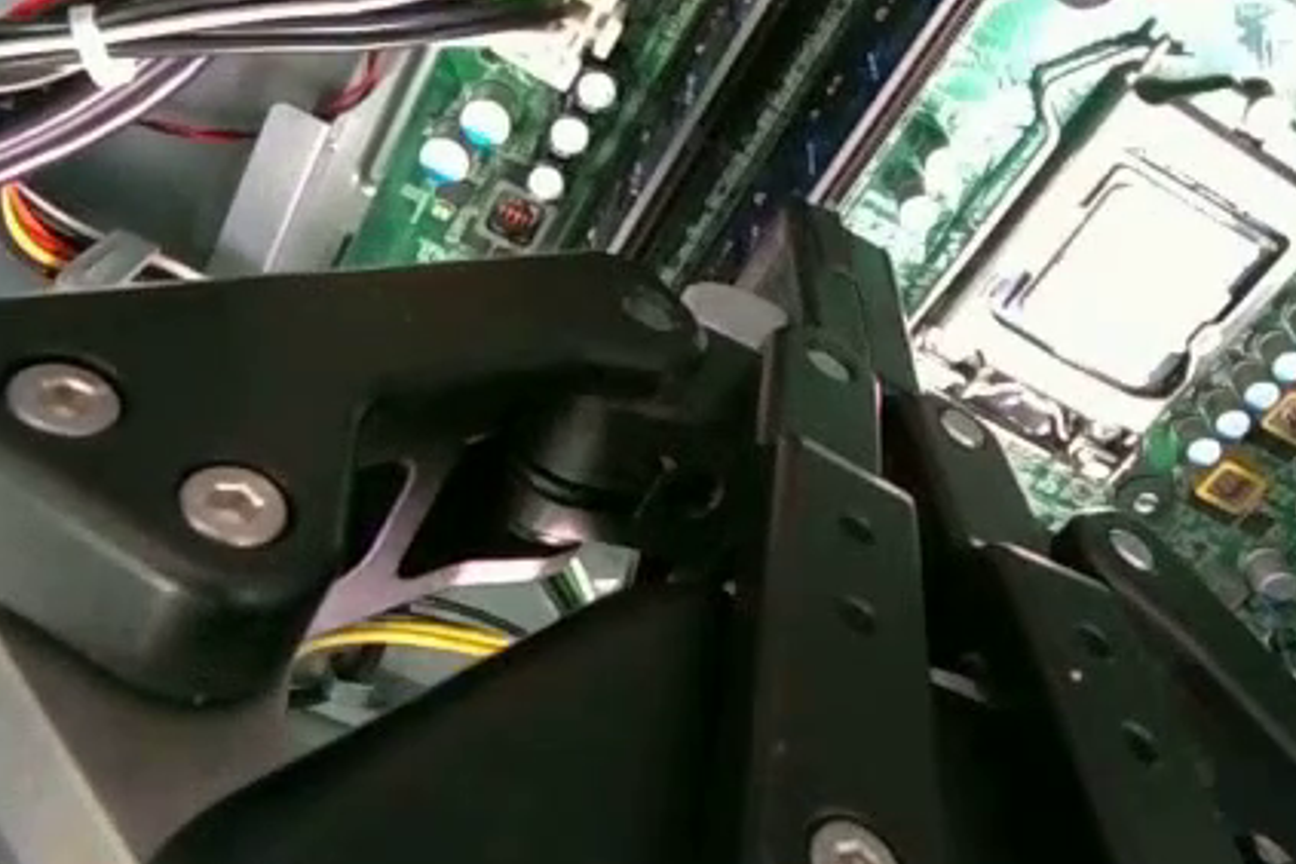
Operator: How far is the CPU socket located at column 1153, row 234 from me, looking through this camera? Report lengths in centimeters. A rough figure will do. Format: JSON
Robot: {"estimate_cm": 20}
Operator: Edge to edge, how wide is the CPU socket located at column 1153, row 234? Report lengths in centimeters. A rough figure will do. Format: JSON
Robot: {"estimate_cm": 6}
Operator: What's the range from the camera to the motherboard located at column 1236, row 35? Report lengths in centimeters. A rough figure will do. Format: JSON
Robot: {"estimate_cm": 19}
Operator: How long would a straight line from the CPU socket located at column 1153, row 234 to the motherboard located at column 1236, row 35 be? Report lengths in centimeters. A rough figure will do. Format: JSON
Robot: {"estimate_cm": 3}
